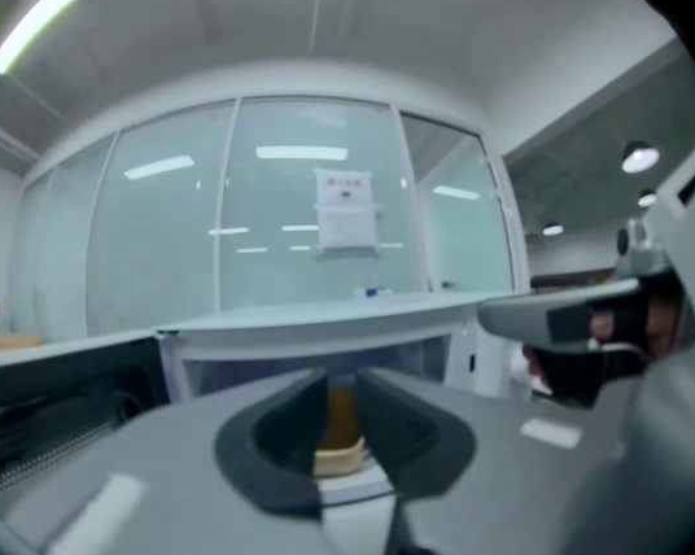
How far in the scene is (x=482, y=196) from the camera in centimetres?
133.3

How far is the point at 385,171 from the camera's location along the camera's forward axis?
107.6cm

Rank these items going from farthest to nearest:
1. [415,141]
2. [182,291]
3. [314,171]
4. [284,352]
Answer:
[415,141], [314,171], [182,291], [284,352]

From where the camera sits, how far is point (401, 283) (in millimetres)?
1039

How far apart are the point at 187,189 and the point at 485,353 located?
1343mm

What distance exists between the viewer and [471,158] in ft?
4.418

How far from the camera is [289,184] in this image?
0.949 metres

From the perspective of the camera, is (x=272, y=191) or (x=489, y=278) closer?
(x=272, y=191)

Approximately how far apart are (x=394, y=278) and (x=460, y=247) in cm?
60.4

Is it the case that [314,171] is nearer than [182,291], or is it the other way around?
[182,291]

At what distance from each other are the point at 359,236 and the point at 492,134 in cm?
177.6

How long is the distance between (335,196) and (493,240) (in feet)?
4.112

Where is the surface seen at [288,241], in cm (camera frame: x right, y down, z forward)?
(-29.0, -17.6, 92.8)

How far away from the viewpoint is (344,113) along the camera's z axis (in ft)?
3.495

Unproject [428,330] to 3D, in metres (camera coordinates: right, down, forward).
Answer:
(0.080, 0.052, 0.184)

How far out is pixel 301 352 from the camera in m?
0.161

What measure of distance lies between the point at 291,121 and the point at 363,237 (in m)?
0.870

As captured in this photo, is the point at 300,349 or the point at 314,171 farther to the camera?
the point at 314,171

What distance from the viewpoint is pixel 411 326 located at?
17.9 centimetres

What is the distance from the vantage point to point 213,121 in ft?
2.895

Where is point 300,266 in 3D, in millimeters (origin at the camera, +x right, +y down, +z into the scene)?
(-230, -54, 932)

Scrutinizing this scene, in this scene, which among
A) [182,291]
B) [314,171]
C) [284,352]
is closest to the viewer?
[284,352]

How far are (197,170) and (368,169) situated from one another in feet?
3.249
